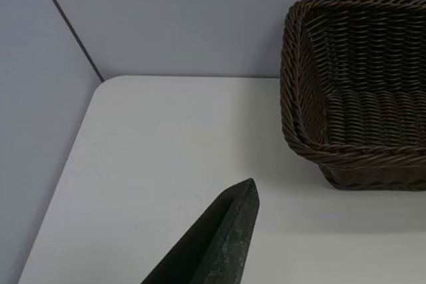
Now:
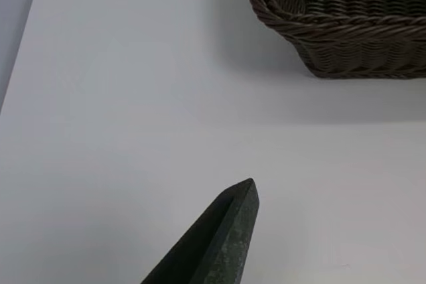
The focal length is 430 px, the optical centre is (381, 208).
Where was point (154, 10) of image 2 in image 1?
[191, 124]
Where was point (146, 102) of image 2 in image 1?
[178, 209]
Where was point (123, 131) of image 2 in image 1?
[155, 236]
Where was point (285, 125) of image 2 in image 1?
[305, 234]
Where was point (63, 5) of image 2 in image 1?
[111, 119]
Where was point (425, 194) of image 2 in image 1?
out of view
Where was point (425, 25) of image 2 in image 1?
out of view
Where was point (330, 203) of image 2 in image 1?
out of view
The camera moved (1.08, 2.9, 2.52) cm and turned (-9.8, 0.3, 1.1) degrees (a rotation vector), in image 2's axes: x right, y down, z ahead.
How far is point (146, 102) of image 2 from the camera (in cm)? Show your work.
Match in image 1: (178, 209)
Lens distortion: small
Corrected for the turn = (178, 209) rotated by (9.8, -0.3, -1.1) degrees = (172, 139)
Disparity in y = 139 - 102 = 37 px
Pixels from centre = 139 - 208 = -69 px
Depth = (focal length * move down - pixels from centre * move ahead) / disparity = (430 * 2.9 - (-69) * 2.52) / 37 = (1247 - (-173.88)) / 37 = 1420.88 / 37 = 38.4 cm
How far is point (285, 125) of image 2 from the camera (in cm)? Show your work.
Match in image 1: (305, 234)
Lens distortion: small
Corrected for the turn = (305, 234) rotated by (9.8, -0.3, -1.1) degrees = (302, 162)
Disparity in y = 162 - 125 = 37 px
Pixels from centre = 162 - 208 = -46 px
Depth = (focal length * move down - pixels from centre * move ahead) / disparity = (430 * 2.9 - (-46) * 2.52) / 37 = (1247 - (-115.92)) / 37 = 1362.92 / 37 = 36.8 cm
